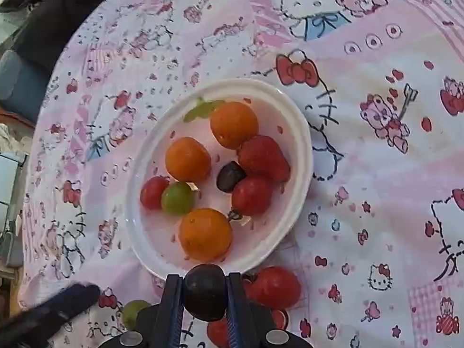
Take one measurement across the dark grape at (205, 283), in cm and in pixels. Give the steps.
Actual size ≈ 2.4 cm
Edge pixels: (205, 264), (205, 321)
Size in the image = 321 - 264 = 57 px
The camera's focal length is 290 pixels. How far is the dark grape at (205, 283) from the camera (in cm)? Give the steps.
Depth = focal length * actual size / size in the image = 290 * 2.4 / 57 = 12.2 cm
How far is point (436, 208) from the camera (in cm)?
13.7
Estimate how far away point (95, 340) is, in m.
0.28
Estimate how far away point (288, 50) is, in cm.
23.5
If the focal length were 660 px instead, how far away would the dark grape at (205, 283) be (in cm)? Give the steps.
Depth = focal length * actual size / size in the image = 660 * 2.4 / 57 = 27.8 cm
